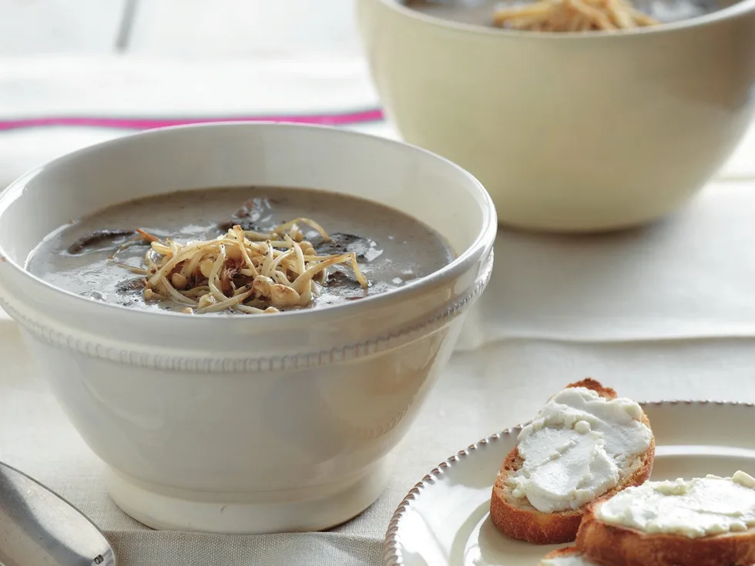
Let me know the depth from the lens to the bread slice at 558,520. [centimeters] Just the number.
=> 43.3
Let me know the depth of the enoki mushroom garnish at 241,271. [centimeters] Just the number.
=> 45.4
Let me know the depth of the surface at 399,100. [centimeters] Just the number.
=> 63.4
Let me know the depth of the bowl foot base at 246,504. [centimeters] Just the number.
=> 45.6
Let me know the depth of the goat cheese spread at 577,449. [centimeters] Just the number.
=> 44.9
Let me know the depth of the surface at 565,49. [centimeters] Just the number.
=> 57.9
